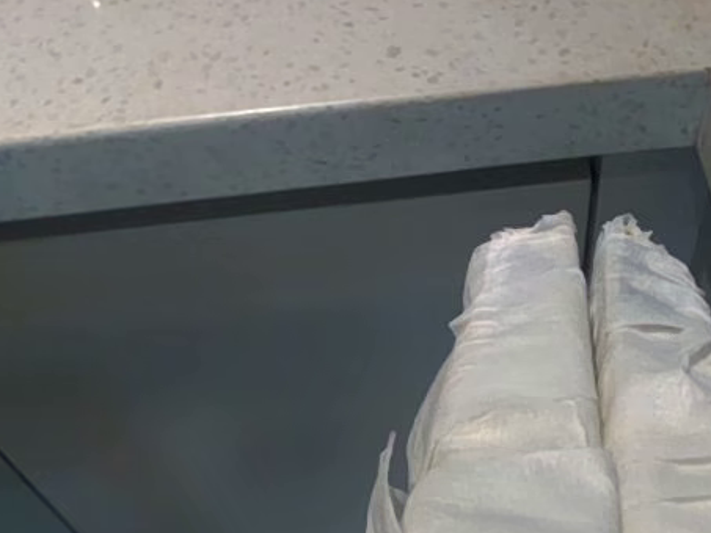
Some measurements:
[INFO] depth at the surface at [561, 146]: 370 mm.
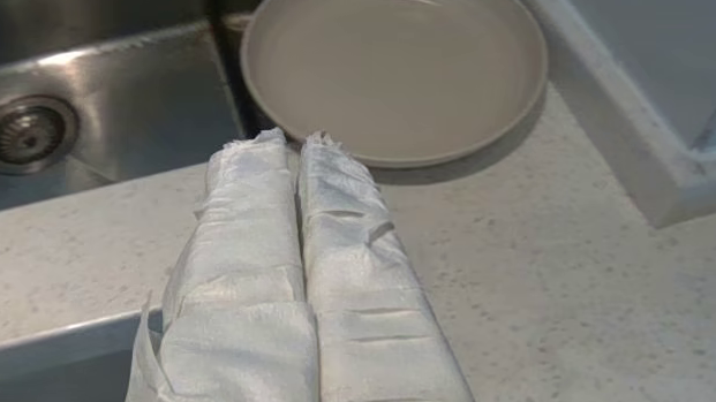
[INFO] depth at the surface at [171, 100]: 796 mm.
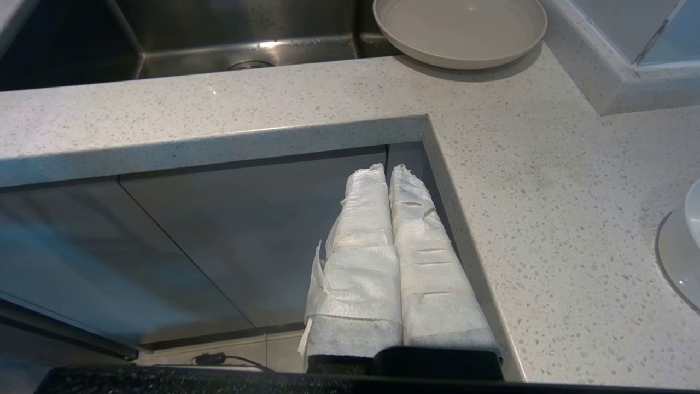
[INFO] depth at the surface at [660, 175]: 303 mm.
